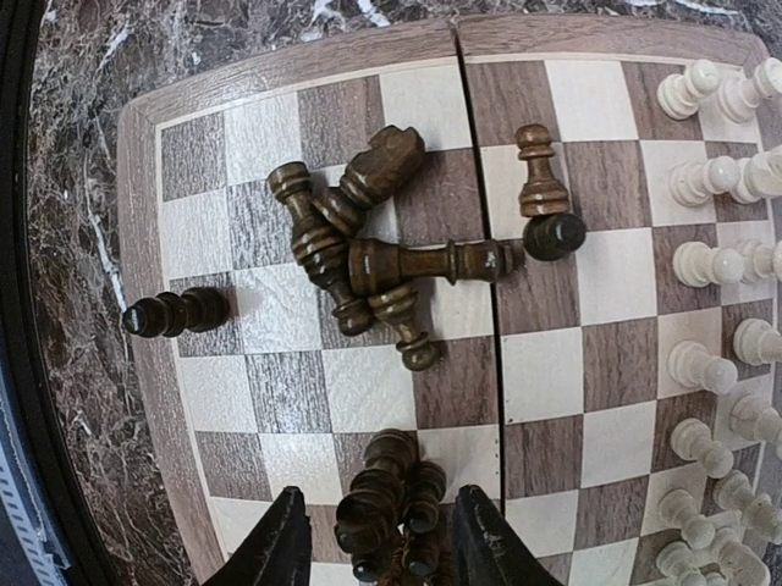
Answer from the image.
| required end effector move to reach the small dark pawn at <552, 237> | Right 45mm; up 56mm; forward 38mm. |
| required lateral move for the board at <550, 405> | Right. |
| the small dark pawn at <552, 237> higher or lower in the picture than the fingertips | Higher. |
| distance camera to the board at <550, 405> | 130mm. |
